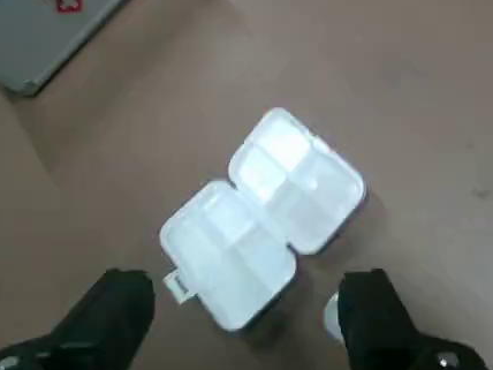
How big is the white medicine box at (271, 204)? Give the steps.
True size ≈ 16.2 cm
Endpoints: (182, 301), (327, 145)
Apparent size = √((327 − 182)² + (301 − 145)²) = 213 px
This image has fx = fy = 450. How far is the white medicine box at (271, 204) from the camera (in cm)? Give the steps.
Distance from the camera = focal length × true size / apparent size = 450 × 16.2 / 213 = 34.2 cm
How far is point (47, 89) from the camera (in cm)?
52.5
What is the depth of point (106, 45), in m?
0.513
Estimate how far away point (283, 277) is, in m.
0.337
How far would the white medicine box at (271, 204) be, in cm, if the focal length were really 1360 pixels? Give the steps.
Distance from the camera = focal length × true size / apparent size = 1360 × 16.2 / 213 = 103.4 cm
